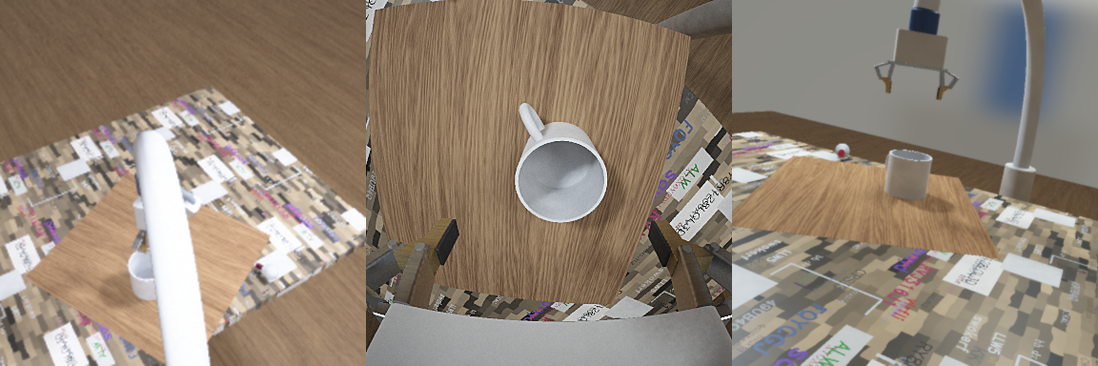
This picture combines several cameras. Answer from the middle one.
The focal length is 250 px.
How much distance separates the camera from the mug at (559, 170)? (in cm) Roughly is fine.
32

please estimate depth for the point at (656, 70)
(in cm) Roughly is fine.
27

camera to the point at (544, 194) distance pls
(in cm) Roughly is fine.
30

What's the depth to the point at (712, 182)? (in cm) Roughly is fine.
32

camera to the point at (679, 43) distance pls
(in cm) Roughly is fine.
25

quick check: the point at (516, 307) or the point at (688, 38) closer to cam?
point at (688, 38)

